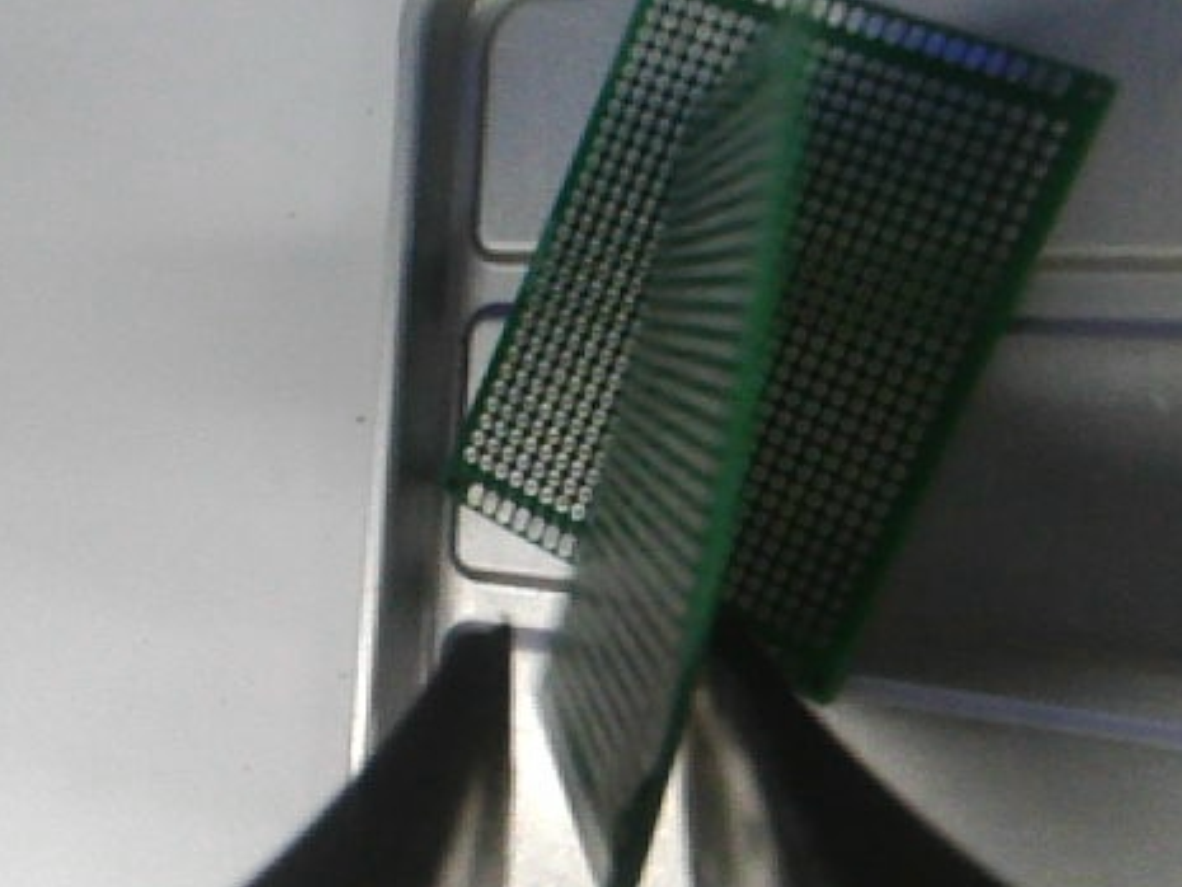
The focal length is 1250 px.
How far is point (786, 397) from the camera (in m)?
0.158
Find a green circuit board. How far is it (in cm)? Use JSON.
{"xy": [695, 484], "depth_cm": 10.9}
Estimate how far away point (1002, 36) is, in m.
0.152
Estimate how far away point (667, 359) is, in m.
0.139
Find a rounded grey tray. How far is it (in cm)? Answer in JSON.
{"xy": [433, 100], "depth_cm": 17.8}
